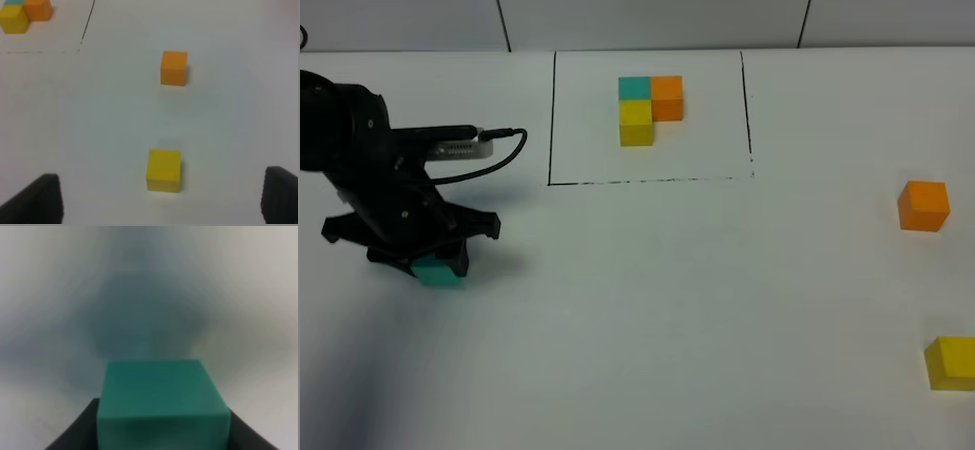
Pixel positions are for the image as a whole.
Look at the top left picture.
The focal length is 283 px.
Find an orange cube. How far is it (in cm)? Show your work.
Pixel: (174, 68)
Edge pixels: (172, 85), (174, 51)
Apparent size = √((174 - 172)² + (85 - 51)²) = 34 px
Physical size ≈ 4.6 cm
Distance = focal length · physical size / apparent size = 283 · 4.6 / 34 = 38.3 cm
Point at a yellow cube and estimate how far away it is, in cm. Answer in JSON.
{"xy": [163, 170], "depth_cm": 28.8}
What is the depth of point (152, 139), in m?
0.344
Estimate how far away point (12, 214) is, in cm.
8.6
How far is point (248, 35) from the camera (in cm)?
46.1
